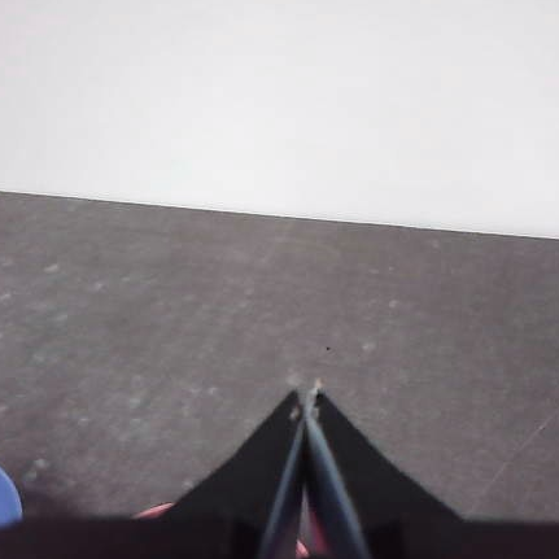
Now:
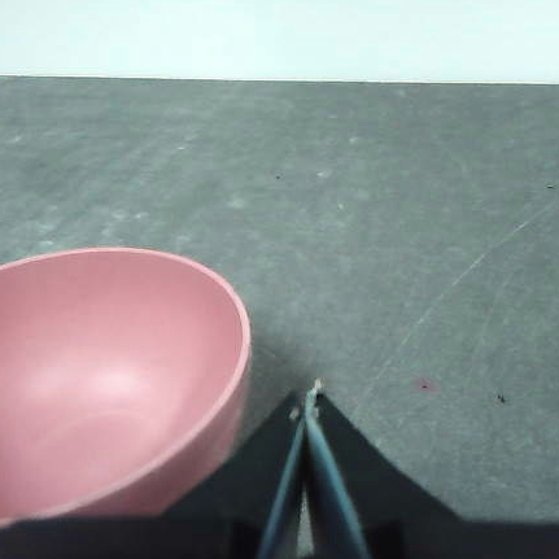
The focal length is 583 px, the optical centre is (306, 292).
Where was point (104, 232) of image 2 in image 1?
[183, 410]
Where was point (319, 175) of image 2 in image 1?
[365, 348]
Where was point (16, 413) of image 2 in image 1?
out of view
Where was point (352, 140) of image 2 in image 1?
[392, 304]
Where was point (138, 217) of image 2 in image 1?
[210, 392]
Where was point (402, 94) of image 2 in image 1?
[436, 244]
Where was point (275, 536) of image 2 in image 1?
on the gripper
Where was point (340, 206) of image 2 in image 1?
[383, 390]
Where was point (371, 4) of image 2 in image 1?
[411, 164]
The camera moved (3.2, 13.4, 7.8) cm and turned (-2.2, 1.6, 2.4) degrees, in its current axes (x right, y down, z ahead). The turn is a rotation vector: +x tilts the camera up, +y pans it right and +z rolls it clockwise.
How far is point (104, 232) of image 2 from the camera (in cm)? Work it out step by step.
Match in image 1: (183, 410)
Lens distortion: small
Without the rotation = (183, 410) rotated by (2.2, -1.6, -2.4) degrees = (171, 393)
Shift in y = 393 − 232 = 161 px
Pixels from centre = 393 − 292 = 101 px
Depth = (focal length × move down − pixels from centre × move ahead) / shift = (583 × 13.4 − 101 × 7.8) / 161 = (7812.2 − 787.8) / 161 = 7024.4 / 161 = 43.6 cm
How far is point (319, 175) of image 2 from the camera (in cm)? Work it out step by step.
Match in image 1: (365, 348)
Lens distortion: small
Without the rotation = (365, 348) rotated by (2.2, -1.6, -2.4) degrees = (350, 323)
Shift in y = 323 − 175 = 148 px
Pixels from centre = 323 − 292 = 31 px
Depth = (focal length × move down − pixels from centre × move ahead) / shift = (583 × 13.4 − 31 × 7.8) / 148 = (7812.2 − 241.8) / 148 = 7570.4 / 148 = 51.2 cm
